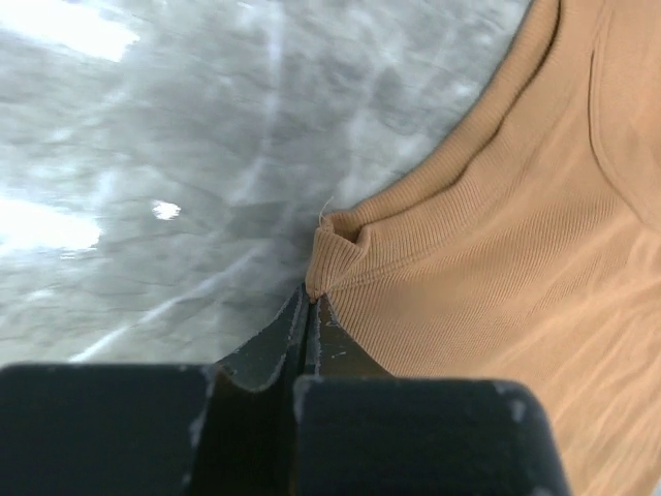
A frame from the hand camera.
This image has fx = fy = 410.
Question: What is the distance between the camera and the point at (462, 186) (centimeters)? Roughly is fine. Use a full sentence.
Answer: The z-distance from the camera to the point at (462, 186) is 16 centimeters.

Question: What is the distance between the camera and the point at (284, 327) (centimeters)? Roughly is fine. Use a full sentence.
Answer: The z-distance from the camera to the point at (284, 327) is 10 centimeters.

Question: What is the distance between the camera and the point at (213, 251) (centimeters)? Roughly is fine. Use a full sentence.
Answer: The z-distance from the camera to the point at (213, 251) is 14 centimeters.

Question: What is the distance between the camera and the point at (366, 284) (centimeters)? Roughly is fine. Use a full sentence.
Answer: The z-distance from the camera to the point at (366, 284) is 17 centimeters.

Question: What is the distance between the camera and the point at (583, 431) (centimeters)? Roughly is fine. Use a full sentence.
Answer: The z-distance from the camera to the point at (583, 431) is 27 centimeters.

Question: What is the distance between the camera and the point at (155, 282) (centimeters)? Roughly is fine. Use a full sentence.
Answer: The z-distance from the camera to the point at (155, 282) is 14 centimeters.

